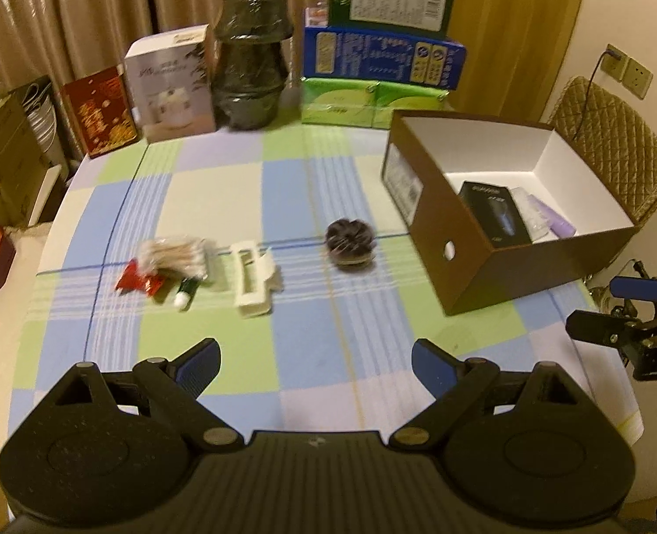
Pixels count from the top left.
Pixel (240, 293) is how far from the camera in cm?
31.8 centimetres.

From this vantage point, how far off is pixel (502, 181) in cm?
50.4 centimetres.

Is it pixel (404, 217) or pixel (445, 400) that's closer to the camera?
Pixel (445, 400).

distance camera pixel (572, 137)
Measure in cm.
67.7 centimetres.

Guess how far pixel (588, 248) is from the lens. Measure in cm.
30.9 centimetres.

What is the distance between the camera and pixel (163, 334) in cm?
30.8 centimetres.

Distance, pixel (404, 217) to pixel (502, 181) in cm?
24.0 centimetres.

